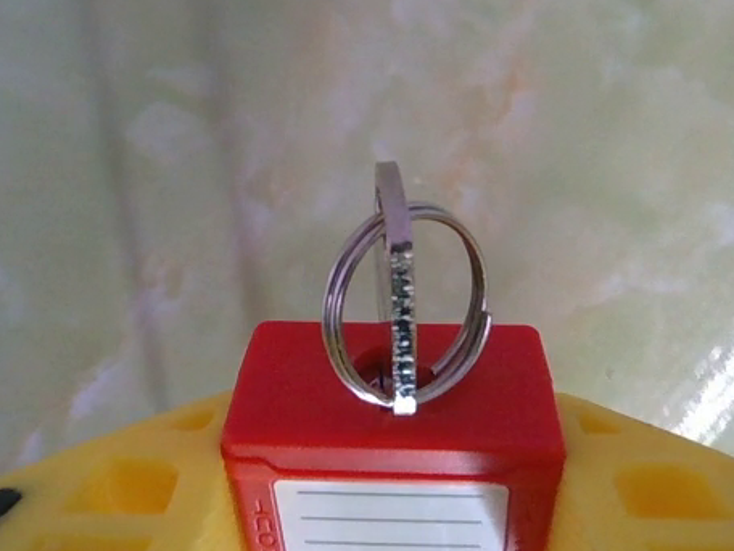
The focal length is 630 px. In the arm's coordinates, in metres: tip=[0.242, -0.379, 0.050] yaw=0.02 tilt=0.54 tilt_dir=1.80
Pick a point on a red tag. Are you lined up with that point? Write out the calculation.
Red tag: pixel (393, 440)
Going straight down, the gripper lands at: (393, 389)
Error right in the image ≈ 0.003 m
Error up in the image ≈ 0.002 m
Image right, in the arm's axes = (cos(yaw), sin(yaw)) = (cos(0.02), sin(0.02)) = (1.000, 0.020)
Image up, in the arm's axes = (-sin(yaw), cos(yaw)) = (-0.020, 1.000)
Move = error right * image right + error up * image up = 0.003 * (1.000, 0.020) + 0.002 * (-0.020, 1.000) = (0.003, 0.002) m
New position = tip + move = (0.242, -0.379) + (0.003, 0.002) = (0.245, -0.377) m
Distance to move = sqrt(0.003^2 + 0.002^2) = 0.004 m
Lined up (within 0.02 m)? 0.004 < 0.02, so yes
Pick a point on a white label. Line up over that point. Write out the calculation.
White label: pixel (390, 526)
Going straight down, the gripper lands at: (393, 389)
Error right in the image ≈ 0.002 m
Error up in the image ≈ -0.009 m
Image right, in the arm's axes = (cos(yaw), sin(yaw)) = (cos(0.02), sin(0.02)) = (1.000, 0.020)
Image up, in the arm's axes = (-sin(yaw), cos(yaw)) = (-0.020, 1.000)
Move = error right * image right + error up * image up = 0.002 * (1.000, 0.020) + (-0.009) * (-0.020, 1.000) = (0.002, -0.009) m
New position = tip + move = (0.242, -0.379) + (0.002, -0.009) = (0.244, -0.388) m
Distance to move = sqrt(0.002^2 + (-0.009)^2) = 0.009 m
Already lined up (within 0.02 m)? 0.009 < 0.02, so yes
